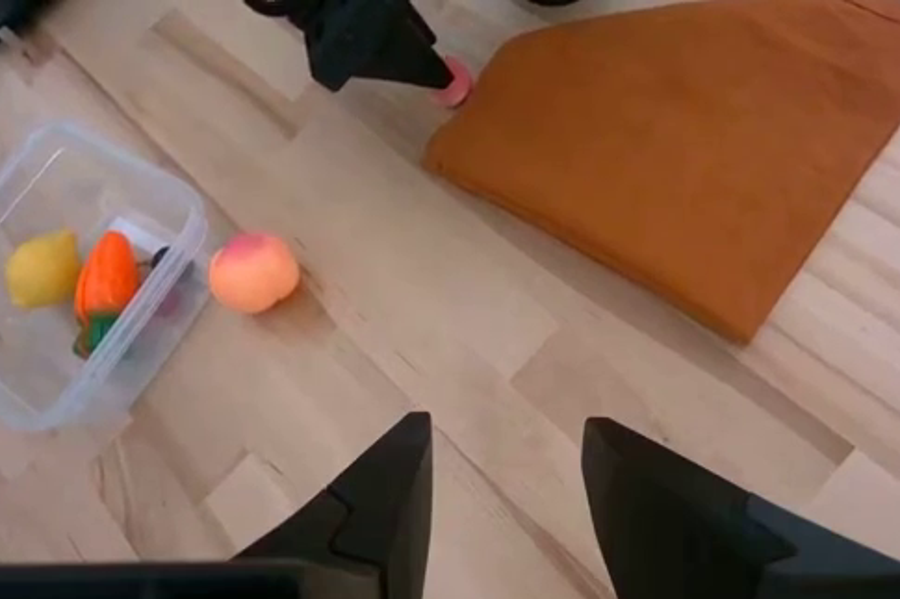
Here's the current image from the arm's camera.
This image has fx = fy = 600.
1. To crop away whatever lies beyond the lemon, on the side opposite the peach-pink ball, which edge of the image would you trim, left or right? Format: JSON
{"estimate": "left"}
2. Reading the scene left to right like a line of text, which comes first, the peach-pink ball or the lemon? Format: JSON
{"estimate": "the lemon"}
